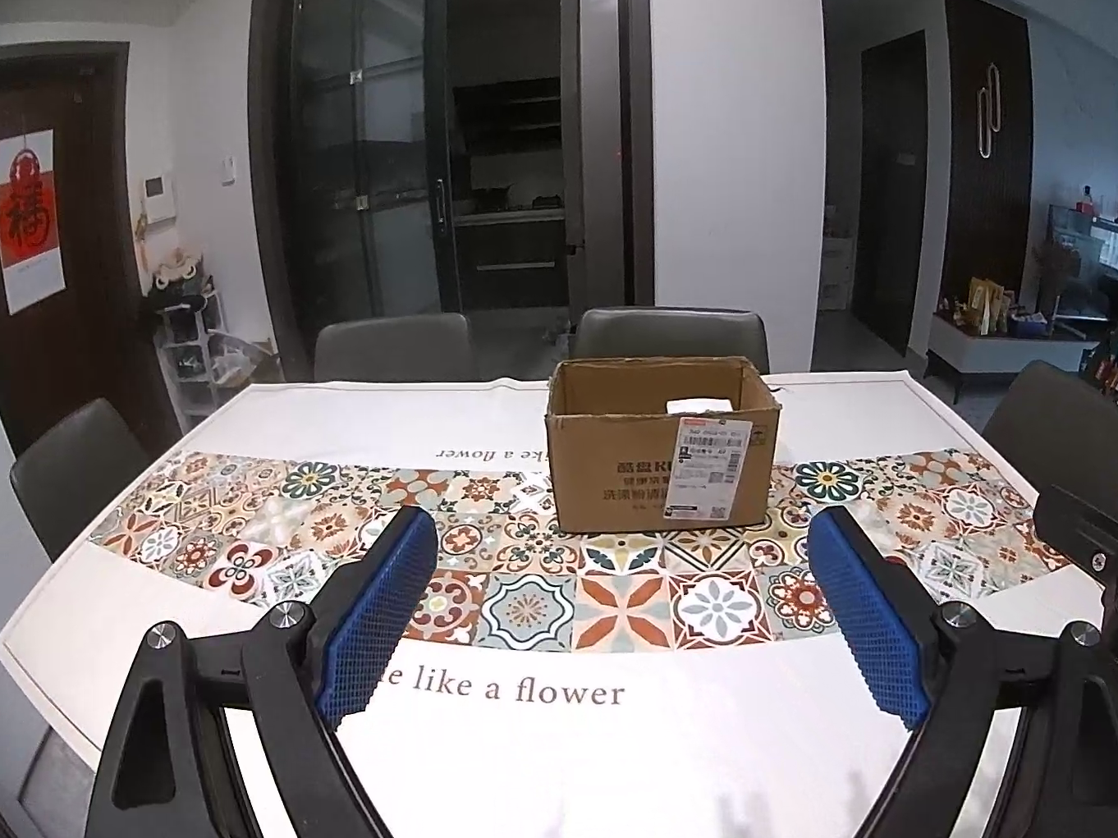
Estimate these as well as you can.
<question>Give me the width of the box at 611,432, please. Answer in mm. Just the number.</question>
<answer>230</answer>
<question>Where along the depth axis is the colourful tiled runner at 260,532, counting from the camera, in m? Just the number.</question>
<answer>0.512</answer>
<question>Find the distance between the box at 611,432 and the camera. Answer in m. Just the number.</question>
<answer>0.490</answer>
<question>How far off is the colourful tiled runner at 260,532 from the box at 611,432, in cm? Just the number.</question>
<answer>48.6</answer>
